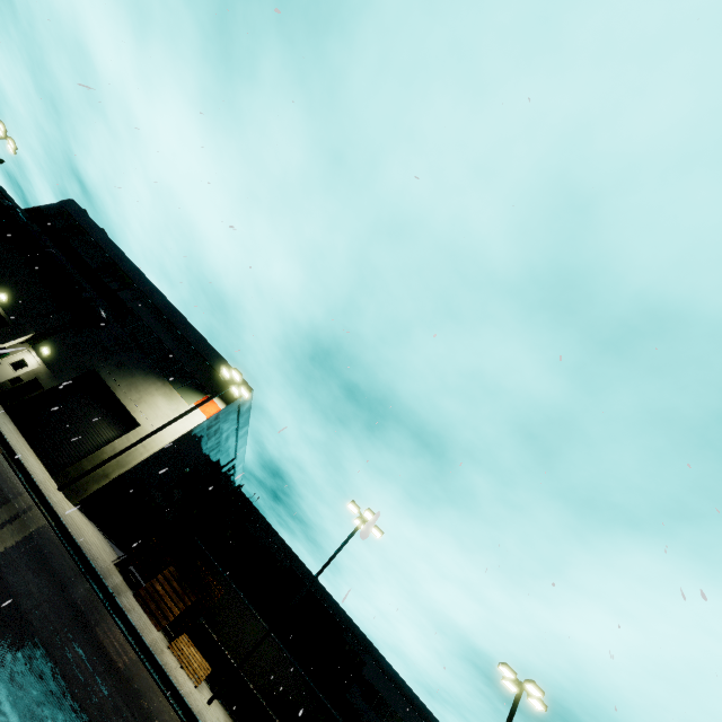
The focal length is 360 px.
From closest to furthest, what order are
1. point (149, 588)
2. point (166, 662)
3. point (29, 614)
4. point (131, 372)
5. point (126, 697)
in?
point (29, 614)
point (126, 697)
point (166, 662)
point (149, 588)
point (131, 372)

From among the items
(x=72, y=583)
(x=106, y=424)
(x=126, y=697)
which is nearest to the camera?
(x=126, y=697)

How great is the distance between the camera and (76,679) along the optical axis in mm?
6074

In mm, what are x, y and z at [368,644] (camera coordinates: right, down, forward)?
(737, 28515, 36281)

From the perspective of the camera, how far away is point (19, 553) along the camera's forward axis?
771 cm

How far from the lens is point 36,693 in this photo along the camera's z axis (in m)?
4.76

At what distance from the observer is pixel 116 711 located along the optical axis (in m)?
6.71

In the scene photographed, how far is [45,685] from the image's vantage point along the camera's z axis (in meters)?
5.09

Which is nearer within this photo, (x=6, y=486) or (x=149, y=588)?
(x=6, y=486)

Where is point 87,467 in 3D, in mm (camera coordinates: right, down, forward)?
(-14517, 5657, 19156)

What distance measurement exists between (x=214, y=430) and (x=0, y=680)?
71.0ft

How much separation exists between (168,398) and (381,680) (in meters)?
34.3

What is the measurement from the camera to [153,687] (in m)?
10.1

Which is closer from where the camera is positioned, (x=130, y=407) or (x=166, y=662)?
(x=166, y=662)

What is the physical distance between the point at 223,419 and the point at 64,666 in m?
19.4

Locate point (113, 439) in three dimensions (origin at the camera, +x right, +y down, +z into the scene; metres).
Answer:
(-14.14, 4.48, 20.61)

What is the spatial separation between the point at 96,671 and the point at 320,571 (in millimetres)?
12028

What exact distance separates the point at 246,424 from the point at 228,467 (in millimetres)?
6927

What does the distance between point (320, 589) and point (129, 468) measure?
27058 millimetres

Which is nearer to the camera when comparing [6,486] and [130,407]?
[6,486]

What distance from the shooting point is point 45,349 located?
21969 millimetres

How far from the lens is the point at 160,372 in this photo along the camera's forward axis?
23.6m

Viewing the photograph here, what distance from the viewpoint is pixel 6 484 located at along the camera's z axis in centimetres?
1052
